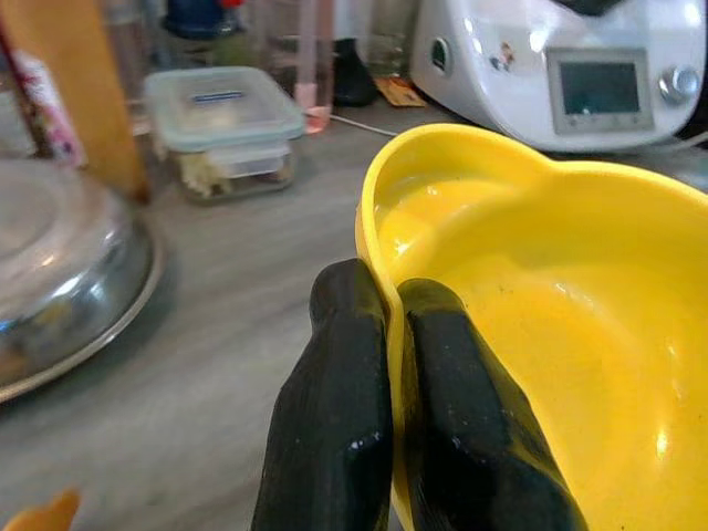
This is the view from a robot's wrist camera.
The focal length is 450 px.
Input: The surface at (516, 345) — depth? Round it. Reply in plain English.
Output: In this image, the depth of the surface at (516, 345) is roughly 14cm.
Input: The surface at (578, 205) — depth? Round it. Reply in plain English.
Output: In this image, the depth of the surface at (578, 205) is roughly 12cm.
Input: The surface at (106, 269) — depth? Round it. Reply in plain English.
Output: In this image, the depth of the surface at (106, 269) is roughly 23cm.
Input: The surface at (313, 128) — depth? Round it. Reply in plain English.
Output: In this image, the depth of the surface at (313, 128) is roughly 47cm.
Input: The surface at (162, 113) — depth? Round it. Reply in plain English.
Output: In this image, the depth of the surface at (162, 113) is roughly 34cm.
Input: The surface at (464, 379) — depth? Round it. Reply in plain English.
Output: In this image, the depth of the surface at (464, 379) is roughly 6cm.
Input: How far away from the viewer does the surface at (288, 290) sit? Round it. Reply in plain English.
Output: The photo places the surface at (288, 290) at a depth of 29cm.
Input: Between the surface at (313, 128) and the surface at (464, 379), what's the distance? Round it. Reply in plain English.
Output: The distance separating the surface at (313, 128) and the surface at (464, 379) is roughly 44cm.
